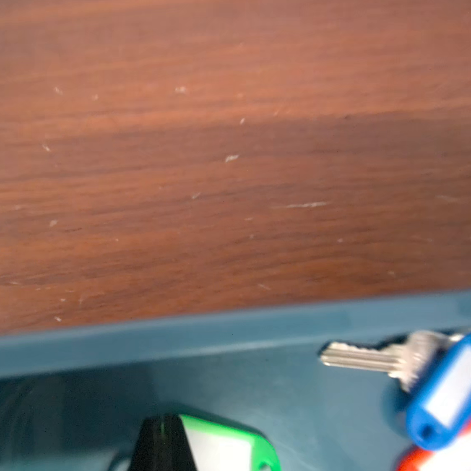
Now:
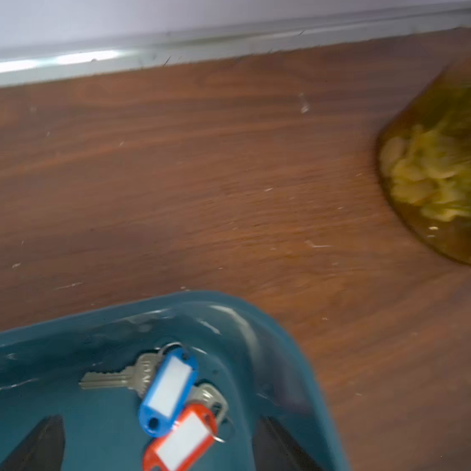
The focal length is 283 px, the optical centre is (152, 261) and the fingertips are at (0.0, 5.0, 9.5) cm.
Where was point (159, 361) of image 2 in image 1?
[442, 347]
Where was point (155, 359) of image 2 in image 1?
[435, 341]
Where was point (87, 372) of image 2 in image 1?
[333, 343]
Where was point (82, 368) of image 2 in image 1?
[326, 337]
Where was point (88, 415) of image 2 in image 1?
[327, 401]
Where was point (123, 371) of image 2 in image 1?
[387, 350]
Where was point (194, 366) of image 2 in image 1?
out of view
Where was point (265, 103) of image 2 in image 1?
out of view
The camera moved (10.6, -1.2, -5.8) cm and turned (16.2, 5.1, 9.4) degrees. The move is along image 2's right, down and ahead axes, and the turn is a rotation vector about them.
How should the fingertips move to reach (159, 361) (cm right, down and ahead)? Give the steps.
In image 1: (442, 347)
Lens distortion: small
Corrected for the turn = (442, 347) rotated by (-16.2, -5.1, -9.4) degrees = (437, 381)
Disparity in x = 437 − 159 = 278 px
Pixels from centre = 437 − 152 = 285 px
Depth = (focal length × move right − pixels from centre × move ahead) / disparity = (283 × 10.6 − 285 × (-5.8)) / 278 = (2999.8 − (-1653)) / 278 = 4652.8 / 278 = 16.7 cm
Right of the camera ≈ 0.4 cm
Down from the camera ≈ 5.5 cm
From the fingertips = (right, down, depth) − fingertips = (0.4, 5.5, 16.7) − (0.0, 5.0, 9.5) = (0.4, 0.5, 7.2) cm
Between the fingers? no
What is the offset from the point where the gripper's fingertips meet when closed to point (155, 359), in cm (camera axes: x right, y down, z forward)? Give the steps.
In image 1: (435, 341)
Lens distortion: small
Corrected for the turn = (435, 341) rotated by (-16.2, -5.1, -9.4) degrees = (428, 376)
Disparity in x = 428 − 155 = 273 px
Pixels from centre = 428 − 152 = 276 px
Depth = (focal length × move right − pixels from centre × move ahead) / disparity = (283 × 10.6 − 276 × (-5.8)) / 273 = (2999.8 − (-1600.8)) / 273 = 4600.6 / 273 = 16.9 cm
Right of the camera ≈ 0.2 cm
Down from the camera ≈ 5.4 cm
From the fingertips = (right, down, depth) − fingertips = (0.2, 5.4, 16.9) − (0.0, 5.0, 9.5) = (0.2, 0.4, 7.4) cm
Between the fingers? no
